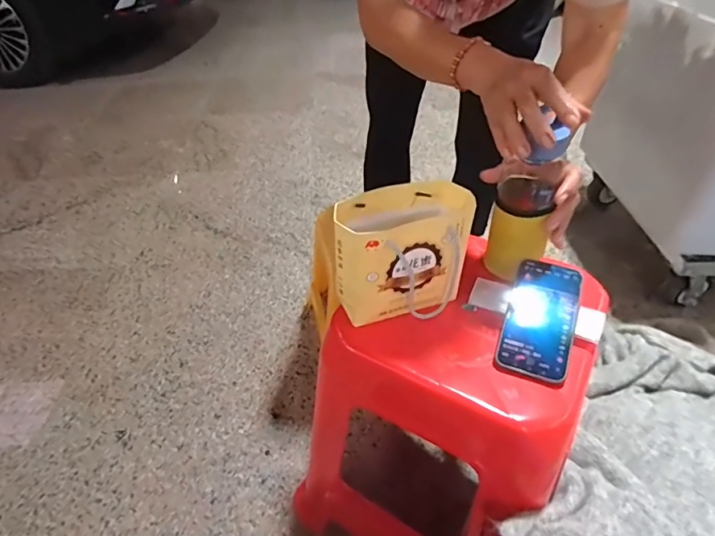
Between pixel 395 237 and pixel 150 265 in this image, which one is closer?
pixel 395 237

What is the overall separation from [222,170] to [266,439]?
46.16 inches

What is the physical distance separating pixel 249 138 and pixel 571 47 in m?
1.486

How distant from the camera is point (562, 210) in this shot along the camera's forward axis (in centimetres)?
58.6

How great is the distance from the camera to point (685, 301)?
1238mm

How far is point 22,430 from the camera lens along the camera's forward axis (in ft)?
3.107

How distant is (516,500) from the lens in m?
0.553

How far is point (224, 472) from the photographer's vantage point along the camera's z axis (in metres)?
0.920

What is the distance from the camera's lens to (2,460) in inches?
35.02

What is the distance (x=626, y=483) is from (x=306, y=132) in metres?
1.741

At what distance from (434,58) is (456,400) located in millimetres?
445

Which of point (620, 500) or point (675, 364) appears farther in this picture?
point (675, 364)

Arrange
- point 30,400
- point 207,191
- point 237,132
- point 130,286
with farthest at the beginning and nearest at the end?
point 237,132 → point 207,191 → point 130,286 → point 30,400

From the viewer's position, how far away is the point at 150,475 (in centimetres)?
90.0

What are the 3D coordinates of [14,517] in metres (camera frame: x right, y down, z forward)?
(-0.651, 0.476, 0.817)

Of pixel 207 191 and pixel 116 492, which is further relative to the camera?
pixel 207 191

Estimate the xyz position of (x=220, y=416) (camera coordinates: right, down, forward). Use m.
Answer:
(-0.312, 0.336, 1.018)

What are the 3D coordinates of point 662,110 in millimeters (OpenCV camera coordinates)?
(699, -365, 1144)

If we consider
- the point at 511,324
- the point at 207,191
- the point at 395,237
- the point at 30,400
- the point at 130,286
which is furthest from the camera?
the point at 207,191

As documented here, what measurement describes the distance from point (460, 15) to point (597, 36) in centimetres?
28.4

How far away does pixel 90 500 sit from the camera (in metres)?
0.855

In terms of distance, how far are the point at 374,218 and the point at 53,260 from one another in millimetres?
1260

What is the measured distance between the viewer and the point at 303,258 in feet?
4.726
